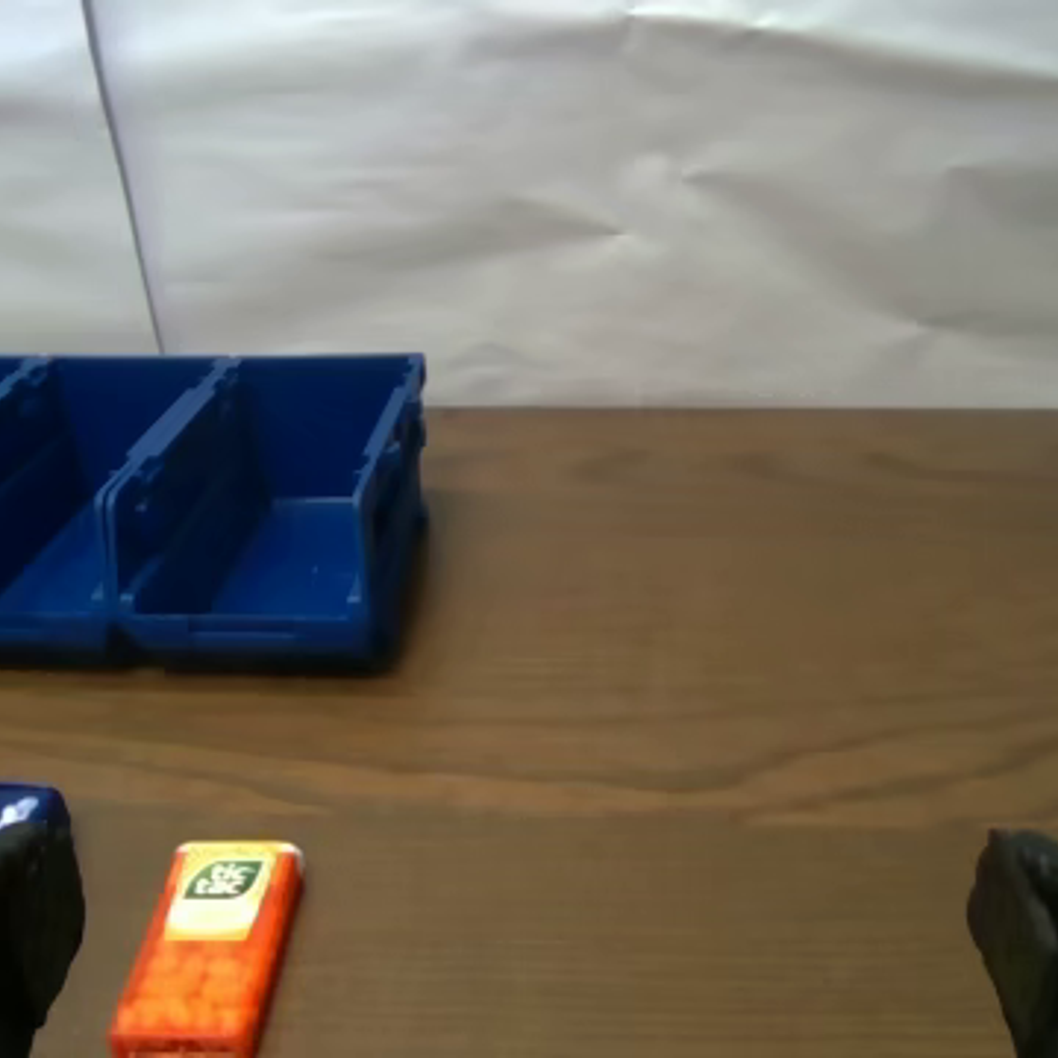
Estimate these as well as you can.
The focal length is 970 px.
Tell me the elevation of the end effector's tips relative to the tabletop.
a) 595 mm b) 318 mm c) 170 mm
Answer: c) 170 mm
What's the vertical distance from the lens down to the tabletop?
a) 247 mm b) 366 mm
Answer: a) 247 mm
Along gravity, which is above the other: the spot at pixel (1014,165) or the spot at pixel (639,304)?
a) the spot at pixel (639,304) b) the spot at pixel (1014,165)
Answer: b) the spot at pixel (1014,165)
